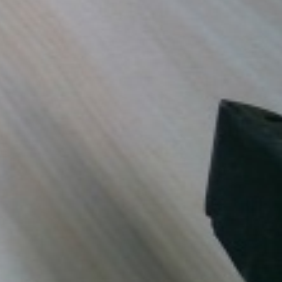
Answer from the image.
Camera distance of the surface at column 275, row 214? I need it in centimetres. Roughly is fine. Write numbers in words.
nine centimetres
Camera distance of the surface at column 214, row 115? I need it in centimetres. Roughly is fine. Write numbers in words.
fourteen centimetres
Camera distance of the surface at column 1, row 29? I need it in centimetres. Roughly is fine. Write numbers in words.
fifteen centimetres
Camera distance of the surface at column 181, row 186? I need it in centimetres. Roughly is fine. Write numbers in words.
fourteen centimetres
Camera distance of the surface at column 244, row 204? I need it in centimetres. Roughly is fine. Write numbers in words.
ten centimetres
Camera distance of the surface at column 107, row 115? I need it in centimetres. Roughly is fine. Write numbers in words.
fourteen centimetres
